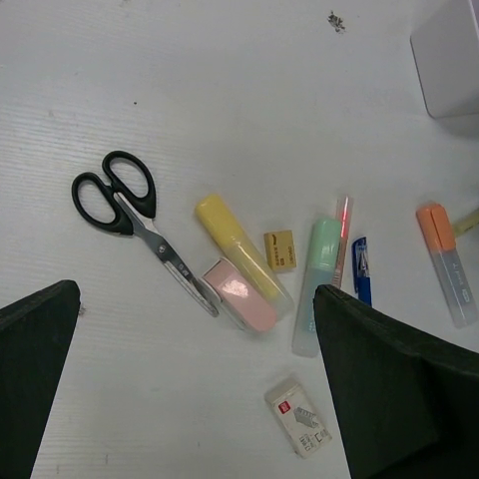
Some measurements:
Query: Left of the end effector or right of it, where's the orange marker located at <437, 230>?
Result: For the orange marker located at <437, 230>, it's right.
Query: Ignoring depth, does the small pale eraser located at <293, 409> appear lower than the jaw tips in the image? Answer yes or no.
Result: Yes.
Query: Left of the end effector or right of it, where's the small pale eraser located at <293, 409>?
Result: For the small pale eraser located at <293, 409>, it's right.
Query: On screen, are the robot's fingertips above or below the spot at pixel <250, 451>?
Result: In the picture, the robot's fingertips are above the spot at pixel <250, 451>.
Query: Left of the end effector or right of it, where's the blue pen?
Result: For the blue pen, it's right.
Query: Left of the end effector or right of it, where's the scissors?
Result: For the scissors, it's left.
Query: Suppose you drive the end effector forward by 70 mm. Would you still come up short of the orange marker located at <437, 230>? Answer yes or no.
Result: yes
